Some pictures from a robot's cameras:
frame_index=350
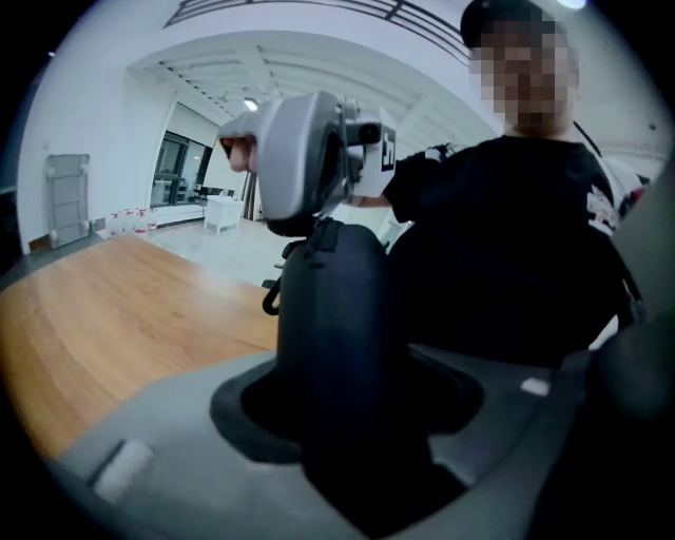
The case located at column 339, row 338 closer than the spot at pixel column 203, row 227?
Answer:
yes
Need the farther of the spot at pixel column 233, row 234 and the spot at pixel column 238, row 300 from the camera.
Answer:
the spot at pixel column 233, row 234
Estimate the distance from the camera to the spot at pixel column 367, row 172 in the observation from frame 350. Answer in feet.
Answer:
around 0.5 feet
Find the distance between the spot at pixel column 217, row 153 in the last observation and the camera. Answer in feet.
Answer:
around 9.7 feet
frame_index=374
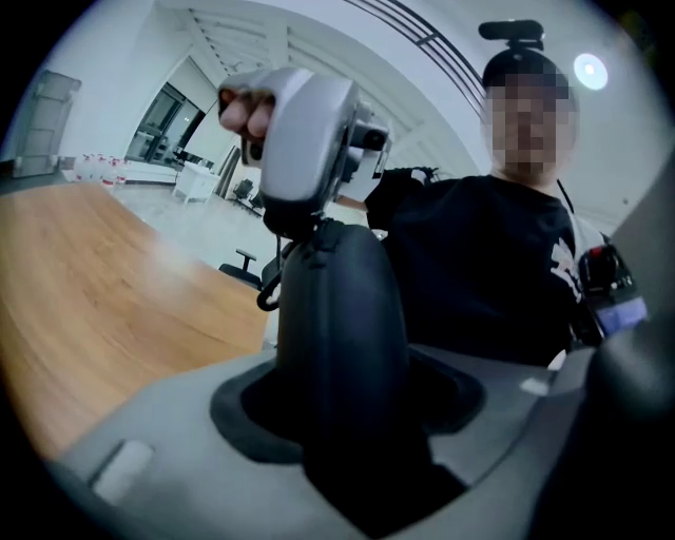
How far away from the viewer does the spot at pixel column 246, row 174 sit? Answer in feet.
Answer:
around 14.5 feet
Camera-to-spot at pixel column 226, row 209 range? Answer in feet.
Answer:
around 12.1 feet
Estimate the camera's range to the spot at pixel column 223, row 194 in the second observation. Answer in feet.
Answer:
around 13.5 feet
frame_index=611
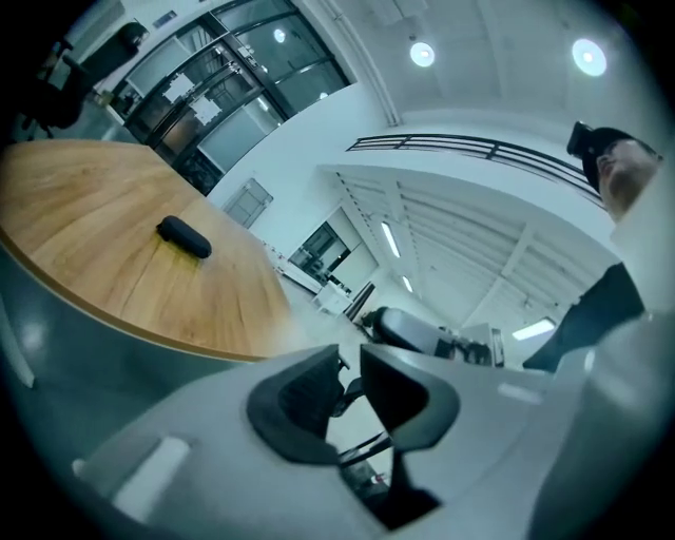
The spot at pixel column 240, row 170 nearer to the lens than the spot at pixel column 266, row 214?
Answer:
yes
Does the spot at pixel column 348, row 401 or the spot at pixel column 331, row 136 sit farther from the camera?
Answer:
the spot at pixel column 331, row 136
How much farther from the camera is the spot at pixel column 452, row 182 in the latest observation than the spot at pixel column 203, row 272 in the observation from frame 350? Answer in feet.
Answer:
2.5 feet
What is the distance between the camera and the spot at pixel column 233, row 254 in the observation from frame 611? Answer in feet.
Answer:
around 1.9 feet
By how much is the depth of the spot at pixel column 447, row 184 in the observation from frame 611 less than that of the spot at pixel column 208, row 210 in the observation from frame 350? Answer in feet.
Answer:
5.0 feet
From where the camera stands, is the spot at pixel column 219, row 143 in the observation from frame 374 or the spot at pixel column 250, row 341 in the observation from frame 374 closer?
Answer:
the spot at pixel column 250, row 341 in the observation from frame 374
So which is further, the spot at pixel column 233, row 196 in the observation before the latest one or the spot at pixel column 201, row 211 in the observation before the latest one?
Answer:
the spot at pixel column 233, row 196 in the observation before the latest one
